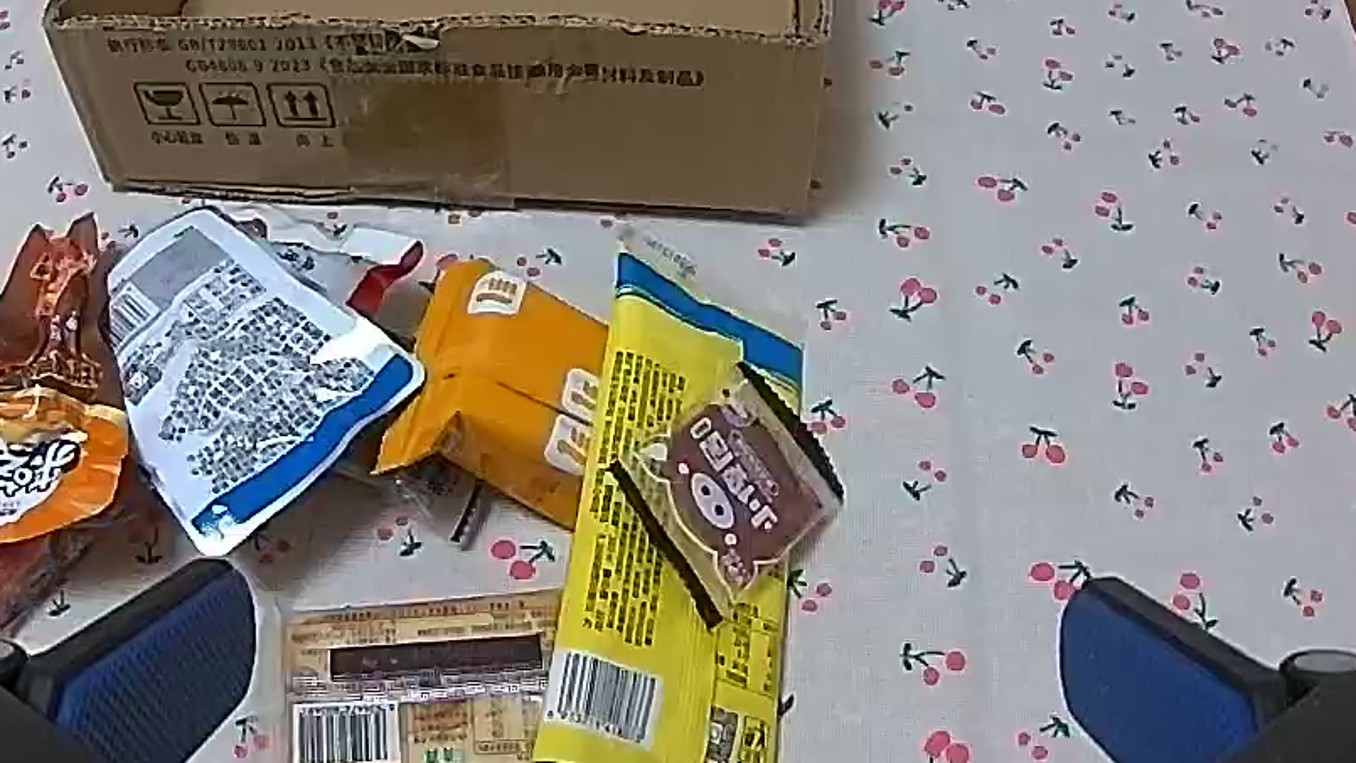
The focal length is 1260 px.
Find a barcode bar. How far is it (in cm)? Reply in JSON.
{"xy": [411, 711], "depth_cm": 28.3}
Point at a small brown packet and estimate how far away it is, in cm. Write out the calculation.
Pixel: (740, 484)
Opposite edges: (678, 420), (787, 565)
Span in the image = sqrt((787 - 678)**2 + (565 - 420)**2) = 181 px
Physical span ~ 4.8 cm
Depth = focal length * physical span / span in the image = 1260 * 4.8 / 181 = 33.4 cm
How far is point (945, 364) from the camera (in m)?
0.37
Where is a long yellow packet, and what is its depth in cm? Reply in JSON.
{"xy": [672, 602], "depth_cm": 29.5}
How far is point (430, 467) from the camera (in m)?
0.33
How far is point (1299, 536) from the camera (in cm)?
33.6
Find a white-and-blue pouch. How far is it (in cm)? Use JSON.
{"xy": [243, 374], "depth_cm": 32.1}
